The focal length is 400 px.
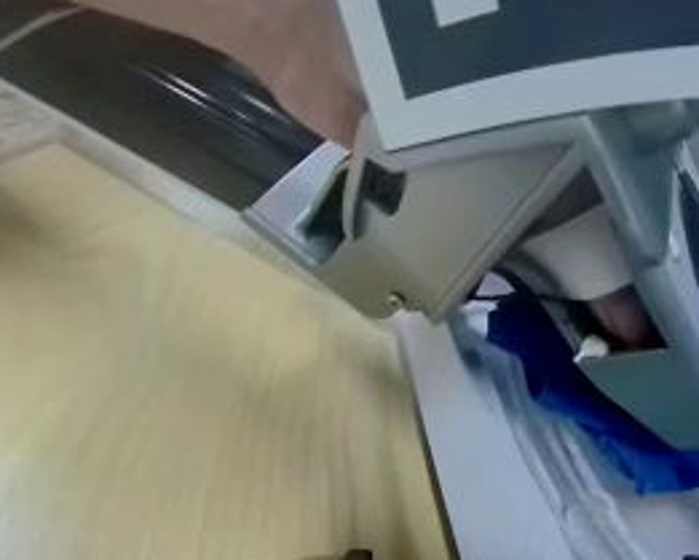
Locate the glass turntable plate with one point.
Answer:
(547, 555)

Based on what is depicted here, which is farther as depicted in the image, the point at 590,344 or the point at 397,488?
the point at 397,488

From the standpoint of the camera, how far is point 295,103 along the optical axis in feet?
0.37

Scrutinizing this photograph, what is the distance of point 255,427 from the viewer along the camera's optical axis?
0.14 metres

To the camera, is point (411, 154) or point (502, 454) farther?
point (502, 454)

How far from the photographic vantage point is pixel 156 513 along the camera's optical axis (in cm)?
10.7

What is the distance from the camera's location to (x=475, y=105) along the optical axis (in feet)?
0.22

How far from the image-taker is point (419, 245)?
0.10 meters

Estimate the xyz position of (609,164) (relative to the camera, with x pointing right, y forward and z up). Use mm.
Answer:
(41, 58, 21)

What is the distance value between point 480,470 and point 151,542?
3.93 inches

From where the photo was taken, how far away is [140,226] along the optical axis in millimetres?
206

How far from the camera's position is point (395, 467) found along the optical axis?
151 millimetres

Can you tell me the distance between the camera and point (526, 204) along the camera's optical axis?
2.84 inches

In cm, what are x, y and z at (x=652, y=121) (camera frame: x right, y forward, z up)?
(5.4, 6.2, 3.4)

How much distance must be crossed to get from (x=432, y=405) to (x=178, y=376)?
0.320 feet

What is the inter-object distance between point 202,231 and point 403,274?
0.510 feet

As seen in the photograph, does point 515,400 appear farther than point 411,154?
Yes

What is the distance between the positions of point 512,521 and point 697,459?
0.251ft
